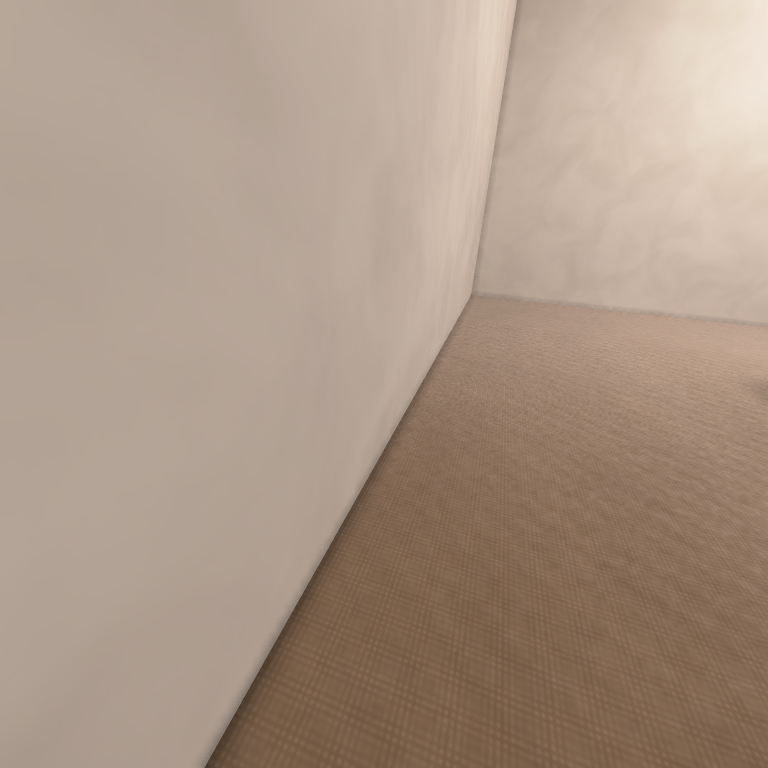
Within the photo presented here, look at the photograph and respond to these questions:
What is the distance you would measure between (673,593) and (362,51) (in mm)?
997

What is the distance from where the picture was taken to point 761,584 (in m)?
0.654

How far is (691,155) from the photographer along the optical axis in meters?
2.504

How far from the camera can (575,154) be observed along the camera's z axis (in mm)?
2701

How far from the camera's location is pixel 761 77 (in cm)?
226.4

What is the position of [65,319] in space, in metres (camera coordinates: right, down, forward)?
(-0.175, -0.035, 0.191)

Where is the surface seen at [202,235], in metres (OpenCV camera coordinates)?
(-0.139, -0.114, 0.267)

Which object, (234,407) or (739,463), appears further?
(739,463)

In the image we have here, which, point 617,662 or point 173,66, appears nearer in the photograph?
point 173,66

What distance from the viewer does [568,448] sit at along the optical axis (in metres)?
1.035

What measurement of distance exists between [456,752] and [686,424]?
128.2 centimetres

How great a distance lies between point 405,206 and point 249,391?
59.9cm

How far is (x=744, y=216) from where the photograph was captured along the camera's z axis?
100.02 inches

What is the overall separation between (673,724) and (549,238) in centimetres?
319.3

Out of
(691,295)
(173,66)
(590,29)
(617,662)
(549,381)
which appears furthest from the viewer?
(691,295)

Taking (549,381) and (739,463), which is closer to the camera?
(739,463)

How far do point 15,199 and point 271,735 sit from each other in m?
0.581

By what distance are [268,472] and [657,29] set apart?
3.688 m

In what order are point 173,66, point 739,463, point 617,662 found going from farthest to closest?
point 739,463 > point 617,662 > point 173,66

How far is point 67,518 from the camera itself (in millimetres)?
210

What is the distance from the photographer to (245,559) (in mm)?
404

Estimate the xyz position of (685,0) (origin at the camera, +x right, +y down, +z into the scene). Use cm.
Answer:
(193.9, -246.7, 223.9)

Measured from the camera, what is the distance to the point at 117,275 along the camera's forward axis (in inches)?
8.38
